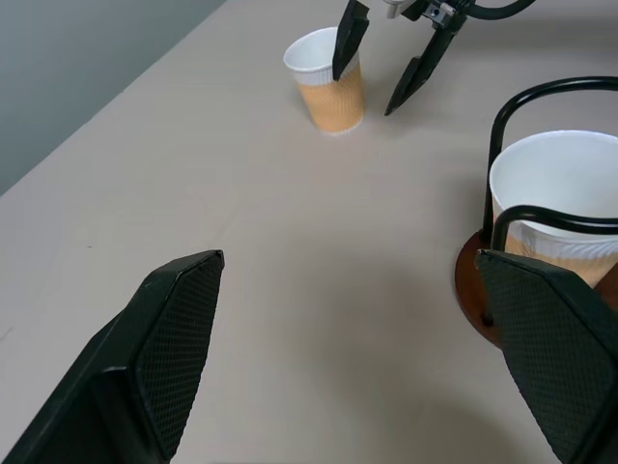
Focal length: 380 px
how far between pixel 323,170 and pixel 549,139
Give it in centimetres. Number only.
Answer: 21.5
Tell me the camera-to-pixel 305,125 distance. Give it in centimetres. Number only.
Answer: 43.3
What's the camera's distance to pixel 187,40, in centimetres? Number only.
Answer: 72.3
